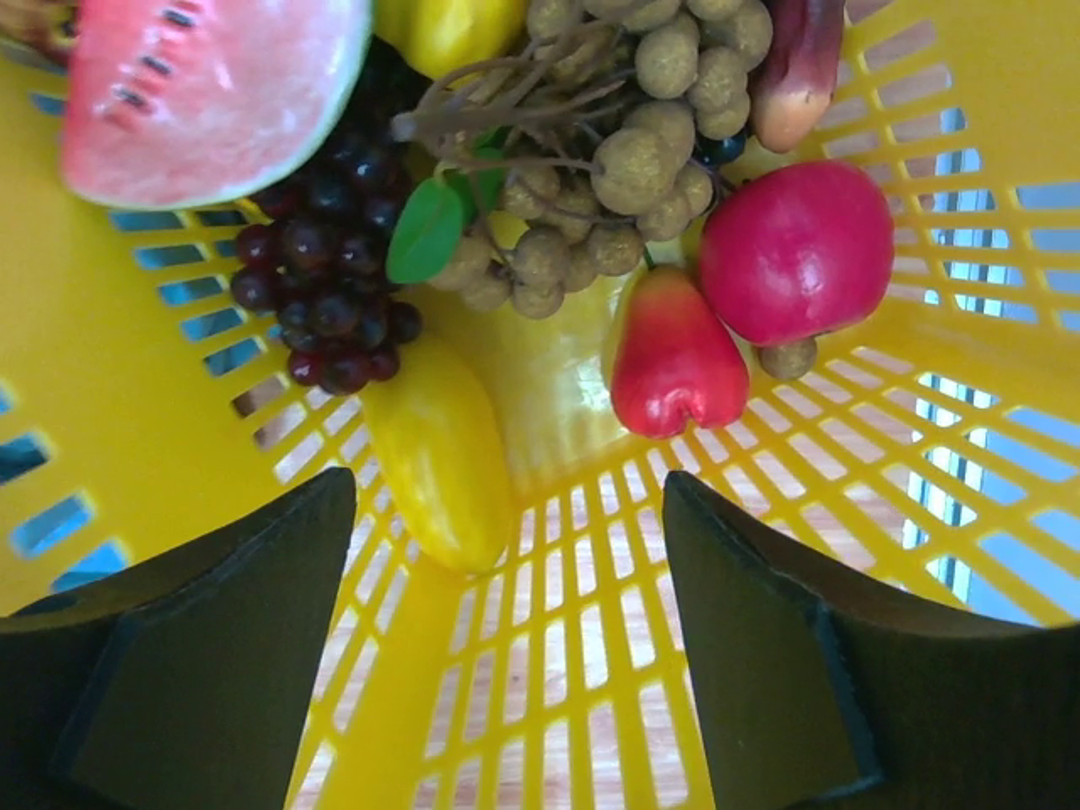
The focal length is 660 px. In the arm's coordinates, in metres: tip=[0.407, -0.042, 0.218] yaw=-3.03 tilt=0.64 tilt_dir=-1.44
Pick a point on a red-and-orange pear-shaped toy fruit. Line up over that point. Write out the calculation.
Red-and-orange pear-shaped toy fruit: at (680, 372)
Where the gripper would land: (527, 356)
Offset right in the image ≈ 0.067 m
Offset up in the image ≈ 0.000 m
Image right, in the arm's axes = (cos(yaw), sin(yaw)) = (cos(-3.03), sin(-3.03)) = (-0.994, -0.111)
Image up, in the arm's axes = (-sin(yaw), cos(yaw)) = (0.111, -0.994)
Move = offset right × image right + offset up × image up = 0.067 × (-0.994, -0.111) + 0.000 × (0.111, -0.994) = (-0.067, -0.007) m
Target = tip + move = (0.407, -0.042) + (-0.067, -0.007) = (0.340, -0.049) m
Distance to move = √((-0.067)² + (-0.007)²) = 0.067 m
Lined up before the move (within 0.02 m)? 0.067 ≥ 0.02, so no
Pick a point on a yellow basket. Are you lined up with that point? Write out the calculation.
Yellow basket: at (527, 684)
Where the gripper would land: (527, 356)
Offset right in the image ≈ 0.002 m
Offset up in the image ≈ -0.096 m
Image right, in the arm's axes = (cos(yaw), sin(yaw)) = (cos(-3.03), sin(-3.03)) = (-0.994, -0.111)
Image up, in the arm's axes = (-sin(yaw), cos(yaw)) = (0.111, -0.994)
Move = offset right × image right + offset up × image up = 0.002 × (-0.994, -0.111) + (-0.096) × (0.111, -0.994) = (-0.013, 0.095) m
Target = tip + move = (0.407, -0.042) + (-0.013, 0.095) = (0.394, 0.053) m
Distance to move = √((-0.013)² + 0.095²) = 0.096 m
Lined up (within 0.02 m)? 0.096 ≥ 0.02, so no
